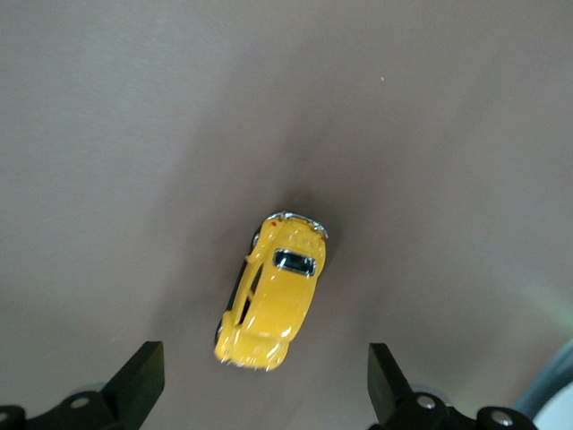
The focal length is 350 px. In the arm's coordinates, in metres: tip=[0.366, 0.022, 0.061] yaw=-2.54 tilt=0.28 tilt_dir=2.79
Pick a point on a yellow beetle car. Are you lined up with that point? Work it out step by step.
Yellow beetle car: pixel (271, 297)
Where the gripper would land: (260, 307)
Gap right in the image ≈ 0.007 m
Gap up in the image ≈ 0.005 m
Image right, in the arm's axes = (cos(yaw), sin(yaw)) = (cos(-2.54), sin(-2.54)) = (-0.824, -0.566)
Image up, in the arm's axes = (-sin(yaw), cos(yaw)) = (0.566, -0.824)
Move = gap right · image right + gap up · image up = 0.007 · (-0.824, -0.566) + 0.005 · (0.566, -0.824) = (-0.003, -0.008) m
Goal = tip + move = (0.366, 0.022) + (-0.003, -0.008) = (0.363, 0.014) m
Distance to move = √((-0.003)² + (-0.008)²) = 0.009 m
Lined up (within 0.02 m)? 0.009 < 0.02, so yes
